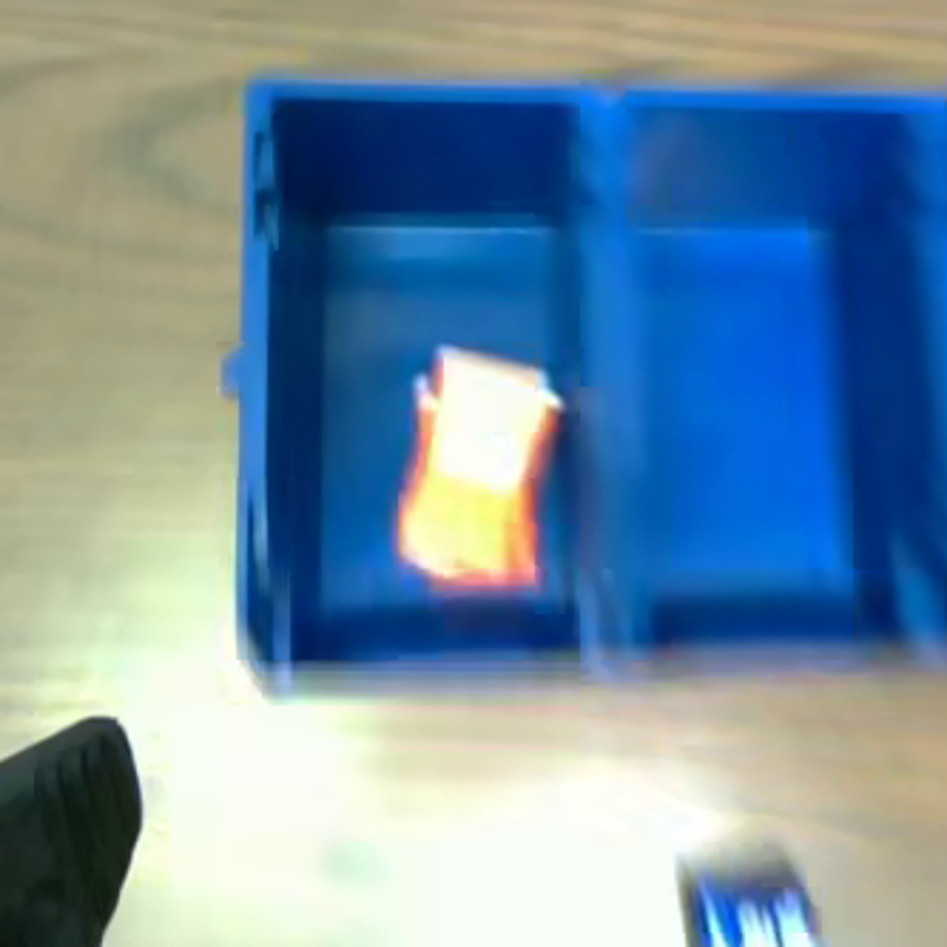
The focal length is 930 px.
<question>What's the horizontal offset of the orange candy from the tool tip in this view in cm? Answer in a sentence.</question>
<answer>Laterally, the orange candy lies away from the gripper tips by 3.9 centimetres left.</answer>
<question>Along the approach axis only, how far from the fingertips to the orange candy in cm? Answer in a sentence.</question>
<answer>Measured along the approach axis, the fingertips are short of the orange candy by 18.0 centimetres.</answer>
